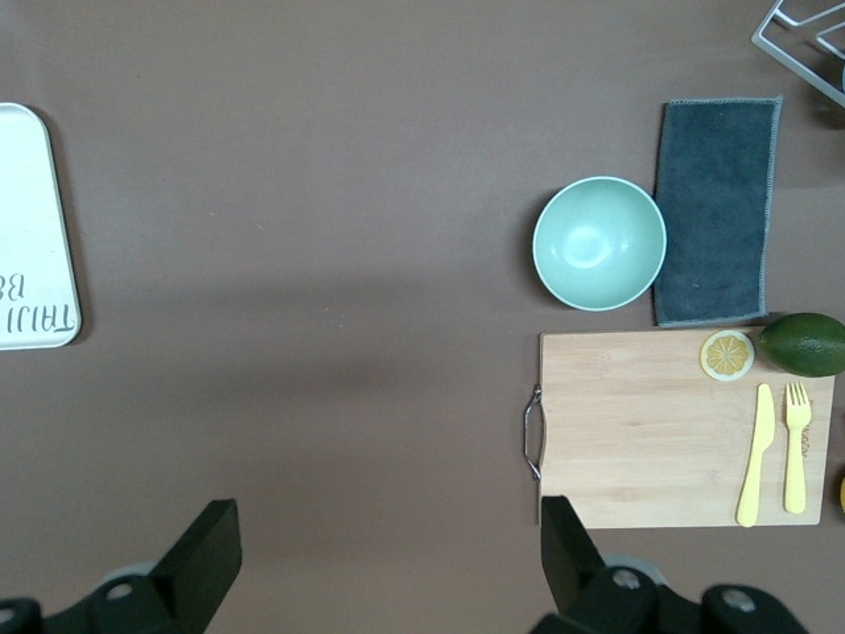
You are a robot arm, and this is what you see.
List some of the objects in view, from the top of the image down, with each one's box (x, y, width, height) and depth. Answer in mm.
white wire rack: [751, 0, 94, 107], 519 mm
dark blue cloth: [654, 98, 128, 228], 538 mm
white tray: [0, 103, 81, 247], 578 mm
mint green bowl: [533, 176, 134, 136], 547 mm
green avocado: [758, 313, 87, 65], 503 mm
wooden cutting board: [540, 329, 294, 199], 584 mm
lemon slice: [700, 330, 55, 52], 563 mm
yellow fork: [784, 382, 28, 132], 569 mm
yellow knife: [737, 384, 38, 143], 594 mm

